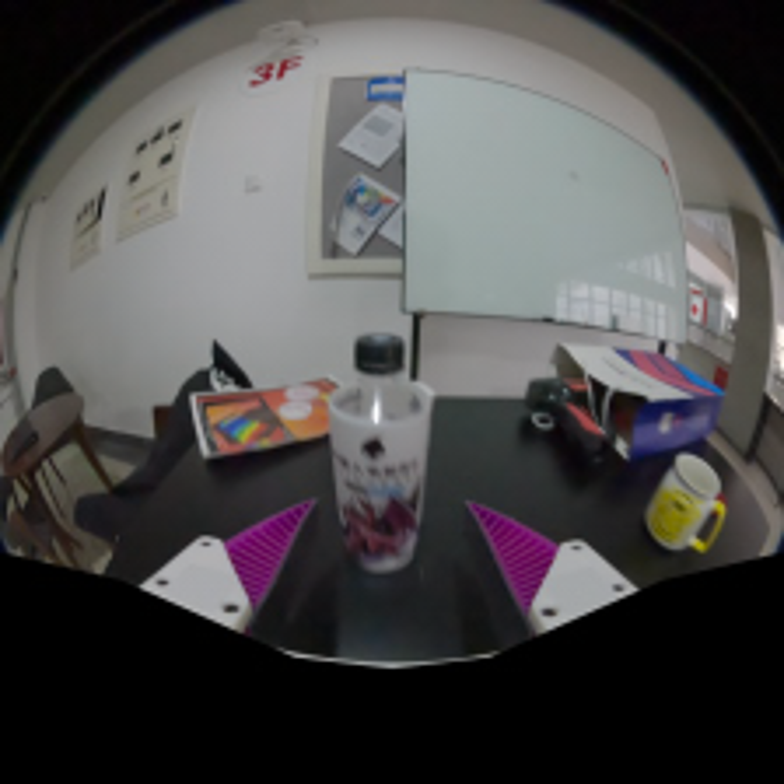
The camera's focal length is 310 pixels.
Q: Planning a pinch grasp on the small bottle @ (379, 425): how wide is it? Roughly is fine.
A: approximately 57 millimetres
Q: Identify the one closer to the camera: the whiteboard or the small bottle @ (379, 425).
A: the small bottle
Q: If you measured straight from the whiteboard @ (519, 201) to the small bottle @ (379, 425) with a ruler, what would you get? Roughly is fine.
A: approximately 850 millimetres
